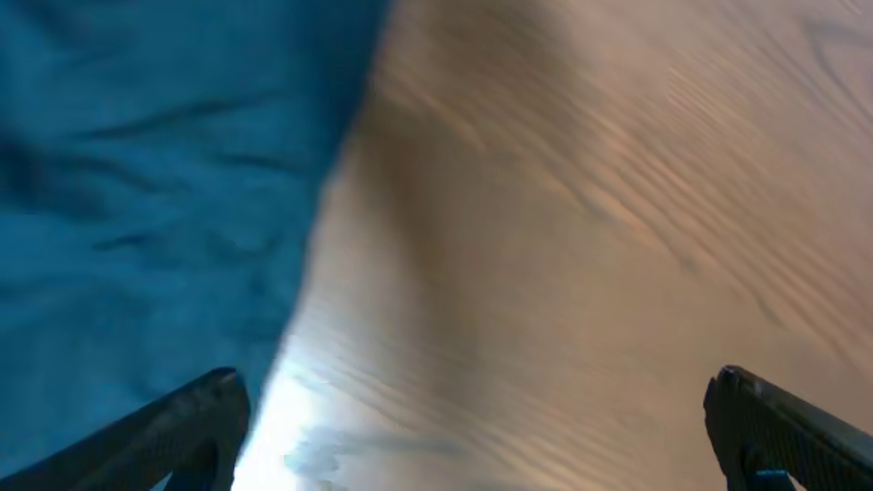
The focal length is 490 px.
Q: Which way and how far, horizontally and vertically, to line the fingers up with the clothes at (146, 129)? Roughly is fine.
A: 18 centimetres to the left and 0 centimetres up, roughly.
